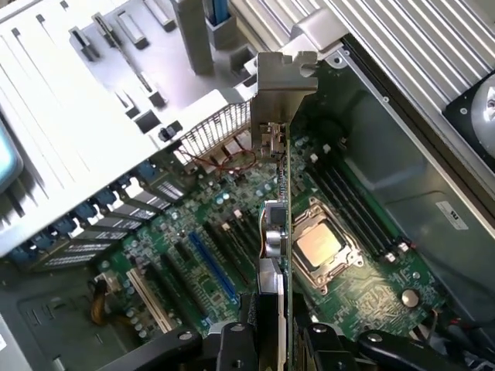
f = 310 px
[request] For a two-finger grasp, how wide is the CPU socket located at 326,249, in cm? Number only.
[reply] 7.3
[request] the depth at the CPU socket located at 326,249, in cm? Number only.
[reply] 36.1
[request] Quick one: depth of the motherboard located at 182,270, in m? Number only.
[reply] 0.364
